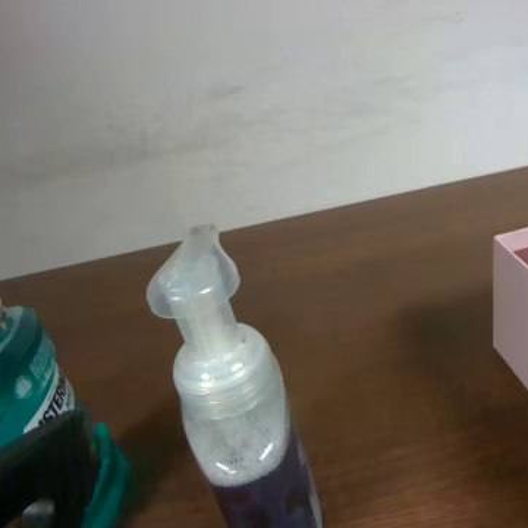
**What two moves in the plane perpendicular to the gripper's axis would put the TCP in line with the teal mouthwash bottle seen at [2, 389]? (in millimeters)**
148 left, 73 down

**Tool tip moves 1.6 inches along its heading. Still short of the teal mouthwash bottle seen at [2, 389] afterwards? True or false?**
true

